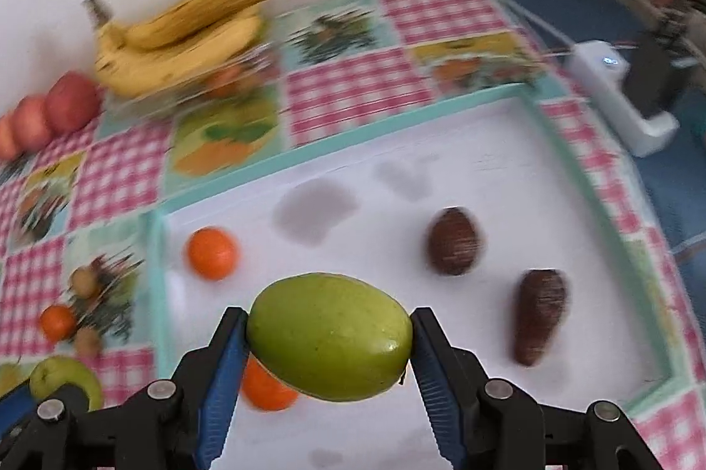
Suppose scene points in front of the lens get negative z values. Which object's z is the maximum of the two, the green mango or the wrinkled dark brown date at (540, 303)? Answer: The green mango
If a box is put right beside the green mango on its right-hand side in the picture, is it horizontally closer to the white charger than the green mango is? Answer: Yes
If the image were flipped so that left becomes right, which side of the green mango would the white charger be on, left or right? Answer: Left
Nudging the wrinkled dark brown date so it sits further from the image's vertical centre line means moving it which way, right or left? Answer: Right
If the photo were read like a map with north at the top, which of the wrinkled dark brown date or the white charger would be further south? Answer: The wrinkled dark brown date
After a vertical flip of this frame, where would the wrinkled dark brown date appear: right or left? Answer: Right
